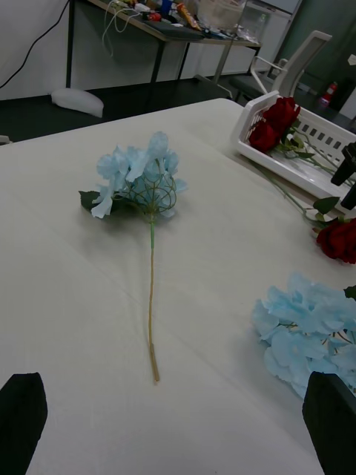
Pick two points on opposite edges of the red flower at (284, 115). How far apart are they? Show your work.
True size ≈ 6.5 cm
Edges: (274, 105), (292, 122)
Apparent size = √((292 − 274)² + (122 − 105)²) = 25 px
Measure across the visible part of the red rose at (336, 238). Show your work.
True size ≈ 6.8 cm
Edges: (336, 221), (336, 258)
Apparent size = 258 − 221 = 37 px
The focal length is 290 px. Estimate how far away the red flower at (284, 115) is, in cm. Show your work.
Distance from the camera = focal length × true size ÷ apparent size = 290 × 6.5 ÷ 25 = 75.4 cm
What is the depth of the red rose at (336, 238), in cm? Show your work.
Distance from the camera = focal length × true size ÷ apparent size = 290 × 6.8 ÷ 37 = 53.3 cm
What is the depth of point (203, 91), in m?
3.51
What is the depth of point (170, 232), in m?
0.45
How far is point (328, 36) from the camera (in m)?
2.14
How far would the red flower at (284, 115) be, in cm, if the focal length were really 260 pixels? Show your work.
Distance from the camera = focal length × true size ÷ apparent size = 260 × 6.5 ÷ 25 = 67.6 cm
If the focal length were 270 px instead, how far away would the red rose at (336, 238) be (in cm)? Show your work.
Distance from the camera = focal length × true size ÷ apparent size = 270 × 6.8 ÷ 37 = 49.6 cm
